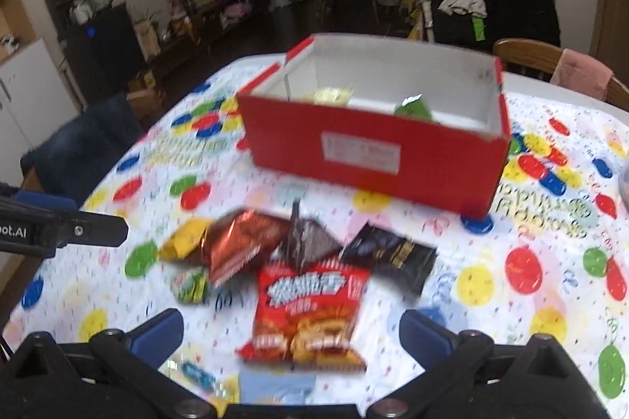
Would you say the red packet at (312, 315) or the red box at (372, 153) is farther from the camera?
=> red box
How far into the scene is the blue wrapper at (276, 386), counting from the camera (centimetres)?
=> 23.4
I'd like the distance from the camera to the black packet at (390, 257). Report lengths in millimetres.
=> 271
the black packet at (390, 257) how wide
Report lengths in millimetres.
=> 40
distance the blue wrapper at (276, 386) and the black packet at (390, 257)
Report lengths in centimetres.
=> 13.9
